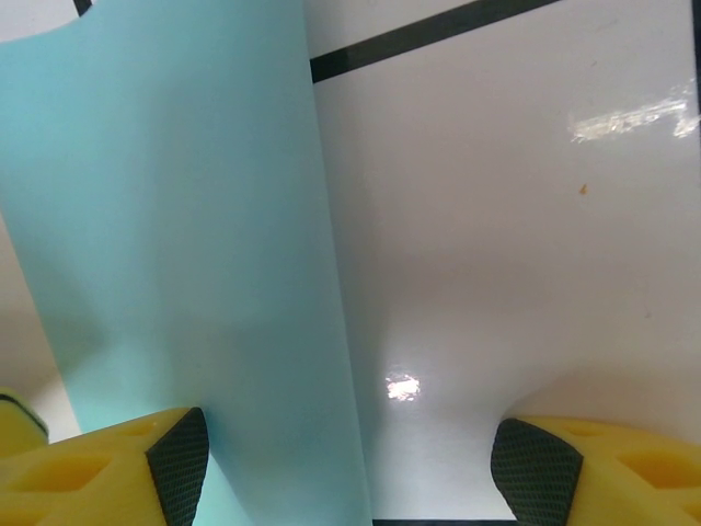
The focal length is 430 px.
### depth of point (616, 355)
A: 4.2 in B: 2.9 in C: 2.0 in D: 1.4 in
B

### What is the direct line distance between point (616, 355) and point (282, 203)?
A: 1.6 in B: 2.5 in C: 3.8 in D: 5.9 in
B

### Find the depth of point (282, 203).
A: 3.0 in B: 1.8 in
A

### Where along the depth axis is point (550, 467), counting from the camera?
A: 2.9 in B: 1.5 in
A

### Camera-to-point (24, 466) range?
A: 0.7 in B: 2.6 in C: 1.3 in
B

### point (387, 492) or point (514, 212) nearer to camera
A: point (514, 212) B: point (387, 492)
A

